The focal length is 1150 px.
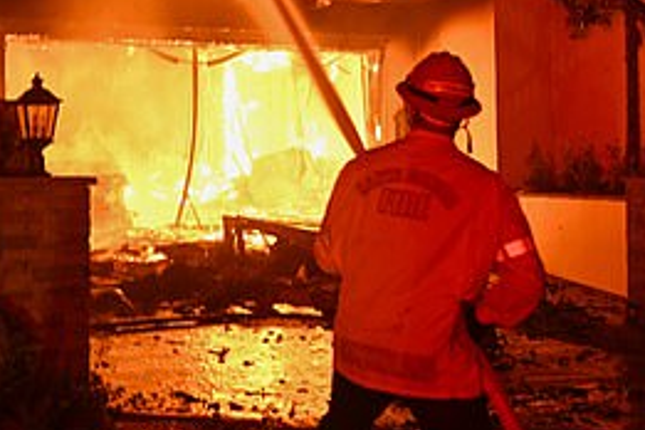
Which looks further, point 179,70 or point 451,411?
point 179,70

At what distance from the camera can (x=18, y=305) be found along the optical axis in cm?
712

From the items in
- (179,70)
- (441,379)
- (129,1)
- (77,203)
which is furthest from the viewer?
(179,70)

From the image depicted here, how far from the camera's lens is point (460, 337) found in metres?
4.02

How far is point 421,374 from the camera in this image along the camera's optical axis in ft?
13.1

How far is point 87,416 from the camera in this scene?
22.5 feet

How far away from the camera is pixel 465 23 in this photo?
54.8 feet

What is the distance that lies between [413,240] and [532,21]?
1298 cm

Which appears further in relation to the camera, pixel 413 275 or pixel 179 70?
pixel 179 70

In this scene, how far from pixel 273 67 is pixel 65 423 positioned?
49.6 feet

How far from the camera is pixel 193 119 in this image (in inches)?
784

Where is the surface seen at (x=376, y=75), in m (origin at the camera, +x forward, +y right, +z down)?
(18.31, 0.87, -2.24)

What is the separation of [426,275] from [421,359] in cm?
28

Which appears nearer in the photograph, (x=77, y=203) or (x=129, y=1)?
(x=77, y=203)

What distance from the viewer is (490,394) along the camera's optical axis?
4140 mm

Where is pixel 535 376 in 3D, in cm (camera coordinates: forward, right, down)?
(937, 168, 127)

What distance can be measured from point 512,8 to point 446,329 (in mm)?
12863

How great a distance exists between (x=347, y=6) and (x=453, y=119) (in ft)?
44.6

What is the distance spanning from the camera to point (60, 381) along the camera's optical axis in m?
7.08

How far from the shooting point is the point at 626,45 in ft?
47.0

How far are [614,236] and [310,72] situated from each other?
826 cm

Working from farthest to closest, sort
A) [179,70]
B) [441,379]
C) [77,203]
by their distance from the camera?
1. [179,70]
2. [77,203]
3. [441,379]

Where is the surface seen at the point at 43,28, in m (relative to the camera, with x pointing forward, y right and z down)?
(15.58, -3.86, -2.57)
